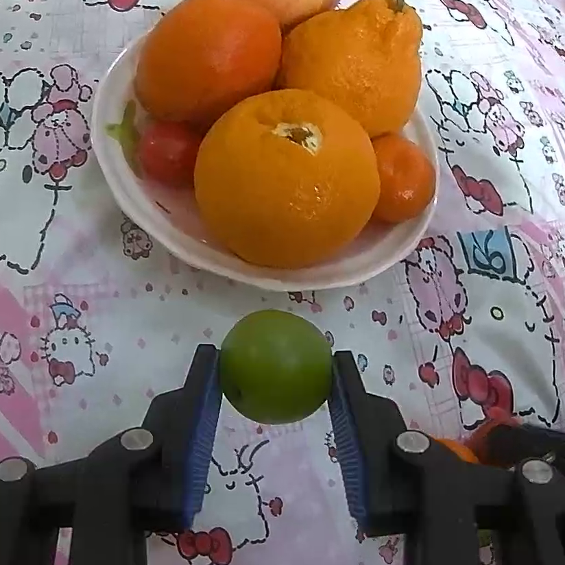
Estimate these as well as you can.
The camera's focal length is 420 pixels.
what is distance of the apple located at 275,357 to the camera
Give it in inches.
~4.2 in.
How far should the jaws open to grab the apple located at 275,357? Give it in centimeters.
~3.0 cm.
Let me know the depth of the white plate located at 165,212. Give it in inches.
~7.6 in.
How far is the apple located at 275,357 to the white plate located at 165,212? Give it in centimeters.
~11.1 cm.
